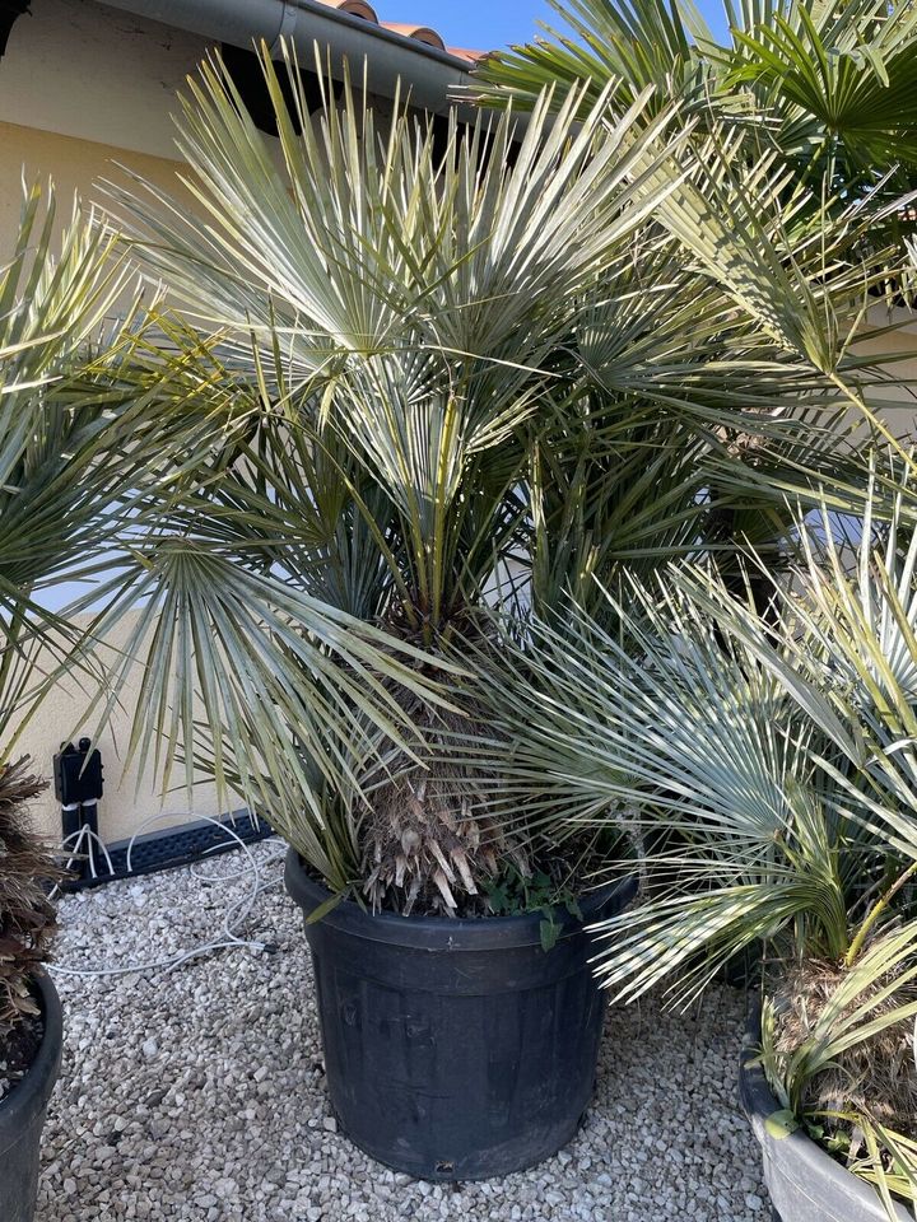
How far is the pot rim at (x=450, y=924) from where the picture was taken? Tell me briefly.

Looks like 2.54 m.

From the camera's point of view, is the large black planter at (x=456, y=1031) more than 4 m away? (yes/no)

no

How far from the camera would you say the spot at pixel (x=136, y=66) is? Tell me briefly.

That's 3.42 m.

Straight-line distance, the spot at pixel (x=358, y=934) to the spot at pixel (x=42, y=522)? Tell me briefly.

Somewhere around 0.94 m.

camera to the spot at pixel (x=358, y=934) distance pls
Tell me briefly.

Roughly 2.58 m from the viewpoint.

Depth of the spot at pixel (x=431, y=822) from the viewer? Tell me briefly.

I'd say 2.56 m.

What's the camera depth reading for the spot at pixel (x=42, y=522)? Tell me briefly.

I'd say 2.23 m.

